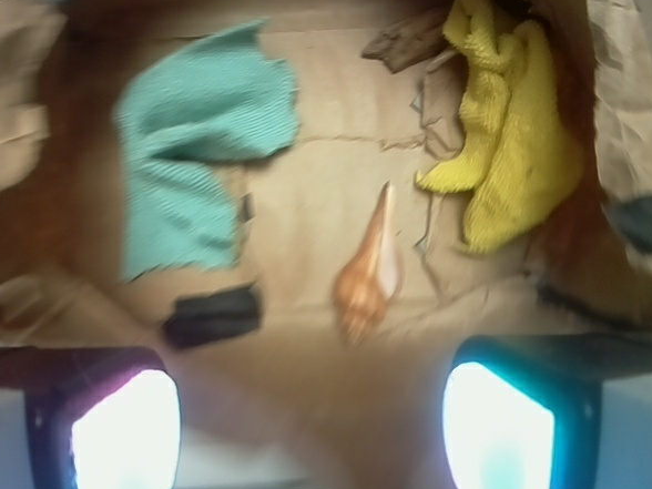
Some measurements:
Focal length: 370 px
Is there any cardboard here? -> Yes, there is.
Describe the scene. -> A spiral shell lies on worn, torn cardboard between a teal cloth and a yellow cloth. A dark block and a brown, wood-like scrap are nearby. Two brightly glowing gripper fingers show at the bottom.
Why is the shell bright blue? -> The shell isn't blue; it's orange-brown with a pale opening.
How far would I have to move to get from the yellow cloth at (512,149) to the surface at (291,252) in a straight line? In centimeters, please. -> 11.8 centimeters
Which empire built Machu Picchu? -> The Inca Empire
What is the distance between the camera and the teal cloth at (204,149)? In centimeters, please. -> 17.2 centimeters
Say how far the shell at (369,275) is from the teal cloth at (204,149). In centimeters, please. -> 10.2 centimeters
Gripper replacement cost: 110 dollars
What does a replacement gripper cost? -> A replacement gripper costs 110 dollars.
